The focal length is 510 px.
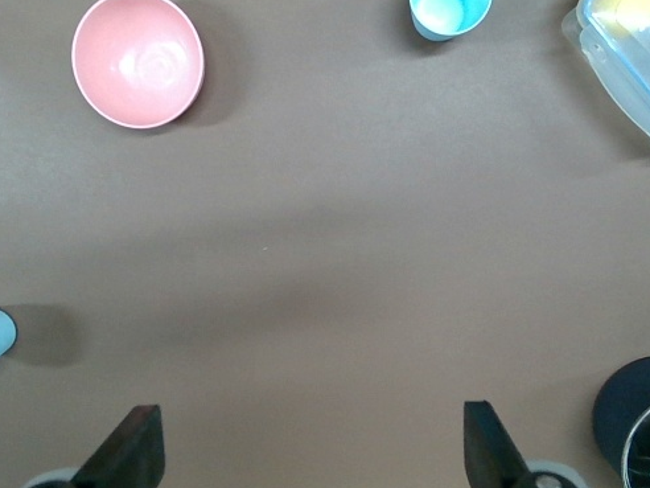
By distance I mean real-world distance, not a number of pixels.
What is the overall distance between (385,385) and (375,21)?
1.360ft

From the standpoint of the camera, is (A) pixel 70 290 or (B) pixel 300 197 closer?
(B) pixel 300 197

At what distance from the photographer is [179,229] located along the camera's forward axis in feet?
1.964

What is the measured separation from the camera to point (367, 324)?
60.2cm

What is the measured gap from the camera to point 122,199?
59.7cm

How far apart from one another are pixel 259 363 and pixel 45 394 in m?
0.275

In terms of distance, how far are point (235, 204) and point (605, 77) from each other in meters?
0.413

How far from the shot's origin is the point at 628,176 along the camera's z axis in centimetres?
54.2

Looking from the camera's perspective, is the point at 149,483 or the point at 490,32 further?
the point at 490,32

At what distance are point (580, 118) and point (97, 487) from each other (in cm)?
56.3

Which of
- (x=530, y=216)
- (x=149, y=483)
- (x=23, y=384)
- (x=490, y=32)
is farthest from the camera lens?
(x=23, y=384)

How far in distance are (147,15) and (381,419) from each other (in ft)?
1.726

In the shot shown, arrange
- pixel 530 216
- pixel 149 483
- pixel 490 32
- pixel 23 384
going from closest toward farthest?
1. pixel 149 483
2. pixel 490 32
3. pixel 530 216
4. pixel 23 384

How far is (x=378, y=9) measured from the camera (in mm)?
530

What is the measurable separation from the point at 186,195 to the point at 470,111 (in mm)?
331

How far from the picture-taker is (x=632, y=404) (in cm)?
53.5

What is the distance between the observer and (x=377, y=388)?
0.618 m

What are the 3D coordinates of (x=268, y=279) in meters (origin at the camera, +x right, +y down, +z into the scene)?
(-0.065, 0.041, 0.601)

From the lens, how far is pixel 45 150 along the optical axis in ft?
1.947

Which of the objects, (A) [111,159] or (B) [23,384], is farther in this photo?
(B) [23,384]

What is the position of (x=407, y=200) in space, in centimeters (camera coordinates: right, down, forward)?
(9.3, -4.9, 56.9)

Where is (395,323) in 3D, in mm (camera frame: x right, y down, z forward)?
(83, 92, 599)

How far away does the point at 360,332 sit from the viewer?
605 mm
